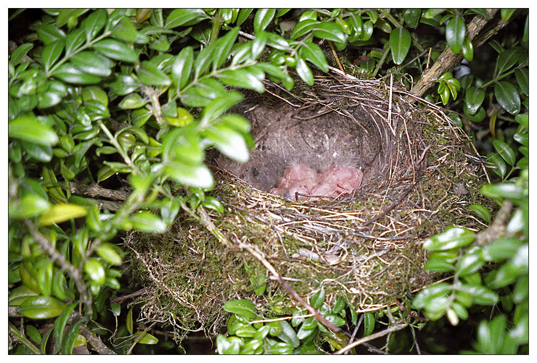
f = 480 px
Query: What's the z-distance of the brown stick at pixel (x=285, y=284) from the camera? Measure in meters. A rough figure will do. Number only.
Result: 0.23
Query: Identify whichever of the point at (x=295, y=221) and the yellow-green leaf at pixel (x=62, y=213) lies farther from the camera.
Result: point at (x=295, y=221)
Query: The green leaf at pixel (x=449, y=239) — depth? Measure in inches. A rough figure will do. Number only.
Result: 8
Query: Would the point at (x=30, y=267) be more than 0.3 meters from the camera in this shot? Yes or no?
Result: no
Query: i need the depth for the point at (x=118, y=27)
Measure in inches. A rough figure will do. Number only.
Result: 8
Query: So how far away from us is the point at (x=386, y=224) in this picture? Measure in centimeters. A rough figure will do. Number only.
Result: 25
